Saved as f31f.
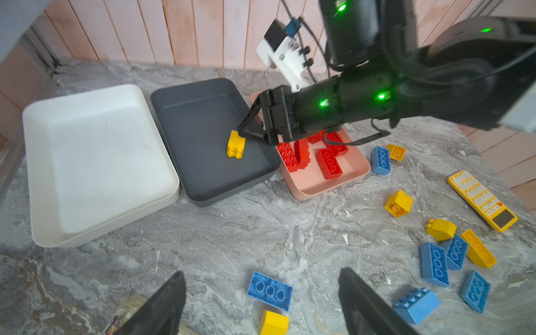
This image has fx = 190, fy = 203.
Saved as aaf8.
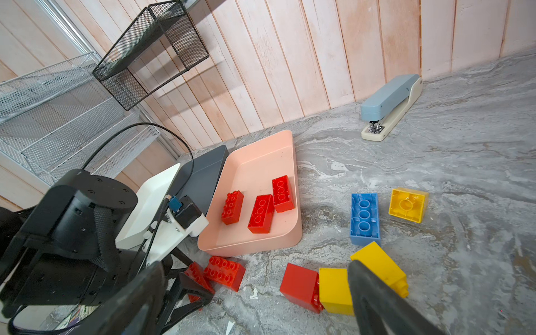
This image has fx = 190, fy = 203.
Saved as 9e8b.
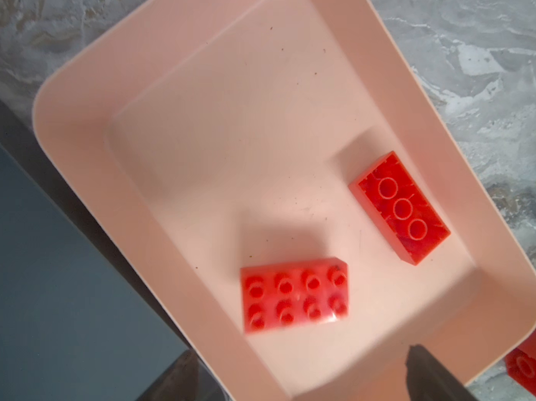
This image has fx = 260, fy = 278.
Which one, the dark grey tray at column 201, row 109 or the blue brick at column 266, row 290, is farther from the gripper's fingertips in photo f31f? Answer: dark grey tray
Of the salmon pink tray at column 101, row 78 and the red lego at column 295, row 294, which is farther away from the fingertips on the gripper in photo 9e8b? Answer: salmon pink tray
